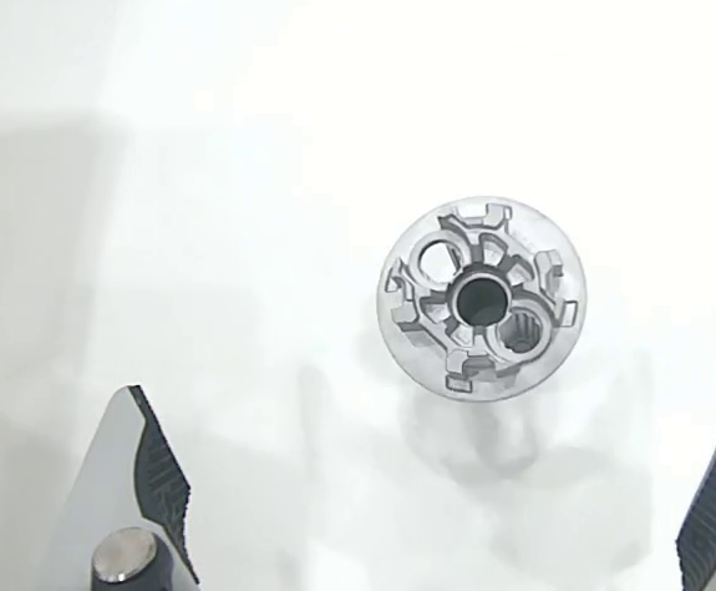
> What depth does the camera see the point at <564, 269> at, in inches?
Around 6.2 inches
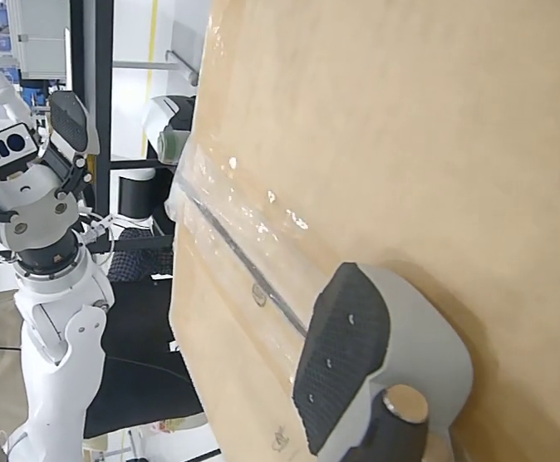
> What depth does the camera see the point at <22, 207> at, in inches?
Around 11.3 inches
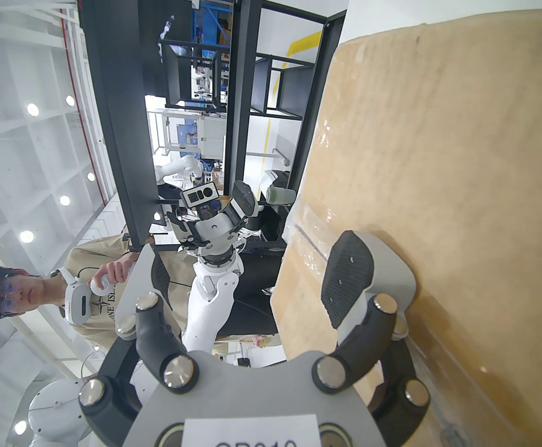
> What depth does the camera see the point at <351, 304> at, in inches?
Around 3.1 inches
